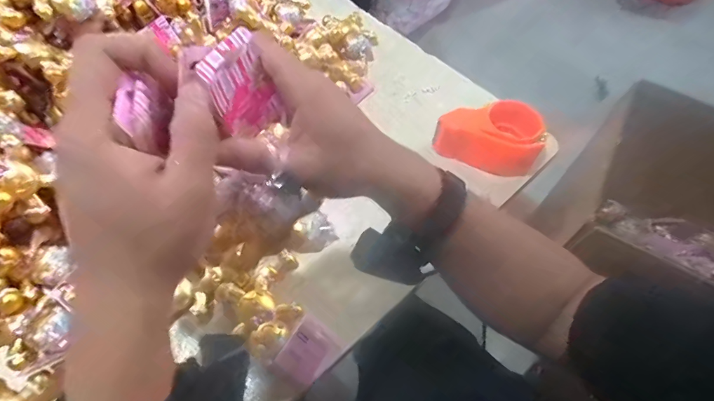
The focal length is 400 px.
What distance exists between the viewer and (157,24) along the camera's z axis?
0.60 meters

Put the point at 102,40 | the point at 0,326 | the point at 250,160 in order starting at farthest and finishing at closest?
1. the point at 0,326
2. the point at 250,160
3. the point at 102,40

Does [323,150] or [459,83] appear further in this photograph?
[459,83]

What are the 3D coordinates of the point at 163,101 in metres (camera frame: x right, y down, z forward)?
(-0.103, -0.053, 0.216)

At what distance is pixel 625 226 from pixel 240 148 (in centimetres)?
67.4

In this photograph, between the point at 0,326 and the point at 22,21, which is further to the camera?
the point at 22,21

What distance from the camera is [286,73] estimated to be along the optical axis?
0.26 metres

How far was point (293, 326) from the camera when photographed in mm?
449

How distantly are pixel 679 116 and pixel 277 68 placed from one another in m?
0.55

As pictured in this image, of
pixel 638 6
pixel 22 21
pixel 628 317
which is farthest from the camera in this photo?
pixel 638 6

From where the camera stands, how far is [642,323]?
37.3cm

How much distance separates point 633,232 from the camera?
0.65 meters

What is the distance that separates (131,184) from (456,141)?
0.47 meters

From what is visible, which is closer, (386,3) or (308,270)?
(308,270)

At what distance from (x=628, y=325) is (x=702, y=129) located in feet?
1.06

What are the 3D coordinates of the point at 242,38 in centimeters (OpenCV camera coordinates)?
(-6.7, -9.5, 23.6)

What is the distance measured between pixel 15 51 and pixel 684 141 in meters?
0.87

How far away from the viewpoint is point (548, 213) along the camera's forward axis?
0.74 metres

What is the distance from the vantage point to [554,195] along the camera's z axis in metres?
0.72

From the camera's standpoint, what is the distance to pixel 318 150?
262mm

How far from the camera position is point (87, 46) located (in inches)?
7.28

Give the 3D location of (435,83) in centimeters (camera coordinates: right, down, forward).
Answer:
(13.2, -19.8, 68.3)

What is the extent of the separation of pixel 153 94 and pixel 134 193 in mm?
57
